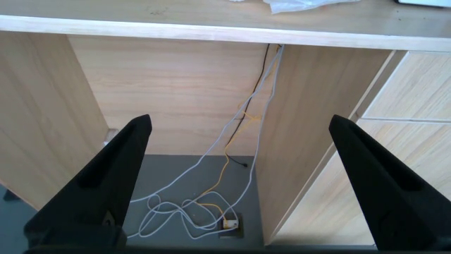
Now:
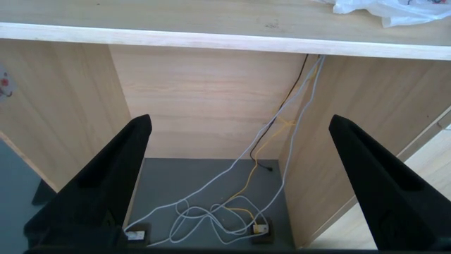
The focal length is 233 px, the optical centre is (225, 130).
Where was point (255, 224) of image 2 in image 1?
[224, 219]
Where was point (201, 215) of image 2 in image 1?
[172, 210]
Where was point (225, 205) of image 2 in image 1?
[196, 201]
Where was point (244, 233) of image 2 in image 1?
[213, 229]
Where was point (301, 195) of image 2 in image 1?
[268, 191]
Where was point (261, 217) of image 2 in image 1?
[231, 213]
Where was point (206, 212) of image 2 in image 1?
[177, 207]
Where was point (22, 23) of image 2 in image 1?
out of view
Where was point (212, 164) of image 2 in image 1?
[187, 160]
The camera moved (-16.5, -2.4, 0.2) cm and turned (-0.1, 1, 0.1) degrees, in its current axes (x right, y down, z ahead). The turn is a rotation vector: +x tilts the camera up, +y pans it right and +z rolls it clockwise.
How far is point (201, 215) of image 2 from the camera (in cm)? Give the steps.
Same point in image 1: (172, 210)
Lens distortion: small
Without the rotation = (172, 210) rotated by (0.1, -1, -0.1) degrees = (168, 210)
Disparity in x = 168 - 201 = -33 px
Pixels from centre = 168 - 225 = -57 px
Depth = (focal length * move right - pixels from centre * move ahead) / disparity = (233 * (-16.5) - (-57) * 0.2) / (-33) = (-3844.5 - (-11.4)) / (-33) = -3833.1 / (-33) = 116.2 cm
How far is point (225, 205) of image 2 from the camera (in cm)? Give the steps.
Same point in image 1: (196, 201)
Lens distortion: small
Without the rotation = (196, 201) rotated by (0.1, -1, -0.1) degrees = (192, 201)
Disparity in x = 192 - 225 = -33 px
Pixels from centre = 192 - 225 = -33 px
Depth = (focal length * move right - pixels from centre * move ahead) / disparity = (233 * (-16.5) - (-33) * 0.2) / (-33) = (-3844.5 - (-6.6)) / (-33) = -3837.9 / (-33) = 116.3 cm
